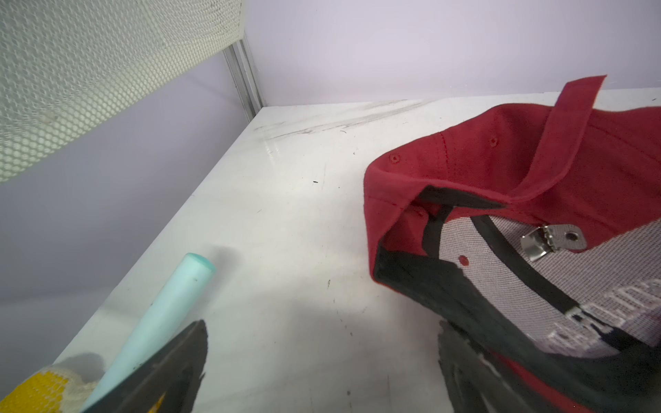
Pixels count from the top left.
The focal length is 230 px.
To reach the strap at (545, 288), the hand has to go right.
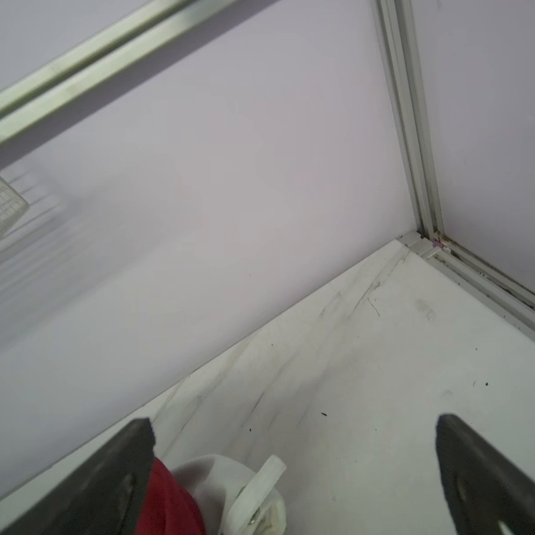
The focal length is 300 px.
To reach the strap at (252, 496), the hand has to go left.
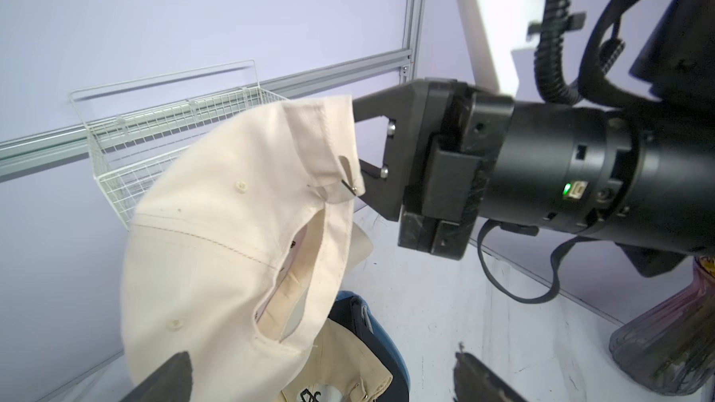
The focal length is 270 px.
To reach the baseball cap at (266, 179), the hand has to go left.
